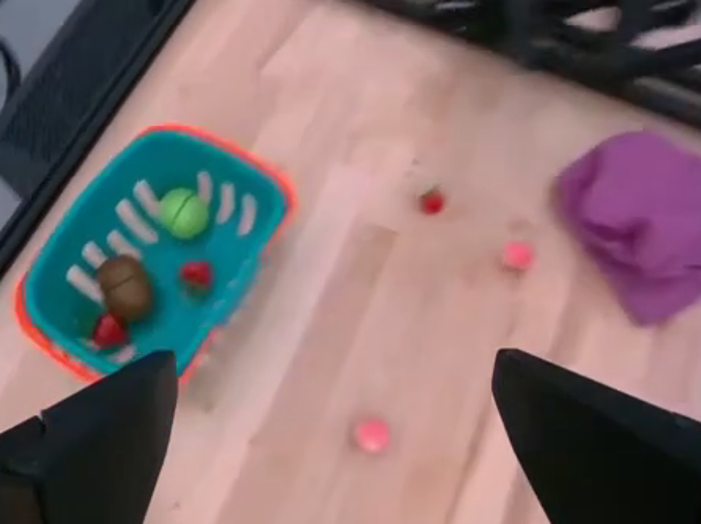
> Would the teal-blue orange-rimmed plastic tub at column 175, row 156 slide through a gap that the green ball only barely fits through?
no
> Should a claim that the green ball takes up less space than the teal-blue orange-rimmed plastic tub at column 175, row 156 be corrected?
no
